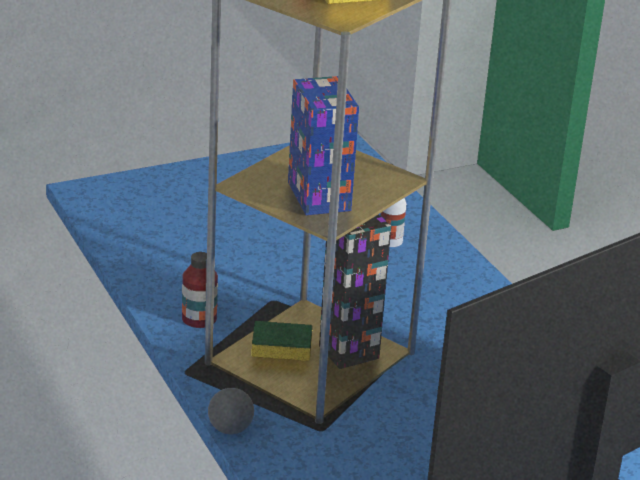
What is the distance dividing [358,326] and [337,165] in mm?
385

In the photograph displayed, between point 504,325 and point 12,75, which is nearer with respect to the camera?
point 504,325

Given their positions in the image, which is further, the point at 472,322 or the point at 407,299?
the point at 407,299

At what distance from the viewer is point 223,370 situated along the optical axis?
7.910 feet

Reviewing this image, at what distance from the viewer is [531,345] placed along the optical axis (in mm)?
1883

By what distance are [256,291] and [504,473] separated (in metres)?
0.75

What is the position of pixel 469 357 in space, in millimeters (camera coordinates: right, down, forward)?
(172, 135, 1815)

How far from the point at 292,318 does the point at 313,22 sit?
25.66 inches

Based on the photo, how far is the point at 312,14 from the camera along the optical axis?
204.4cm

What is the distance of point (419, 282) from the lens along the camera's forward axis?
2405mm

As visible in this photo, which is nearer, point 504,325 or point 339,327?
point 504,325

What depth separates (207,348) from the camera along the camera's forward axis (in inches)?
94.71

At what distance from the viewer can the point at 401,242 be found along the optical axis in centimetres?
276.0

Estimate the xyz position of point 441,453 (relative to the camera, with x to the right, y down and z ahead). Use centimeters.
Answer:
(14.4, 25.3, 186.8)

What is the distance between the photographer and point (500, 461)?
6.414 ft

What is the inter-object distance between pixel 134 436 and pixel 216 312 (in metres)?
1.20

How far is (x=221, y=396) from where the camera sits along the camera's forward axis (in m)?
2.25
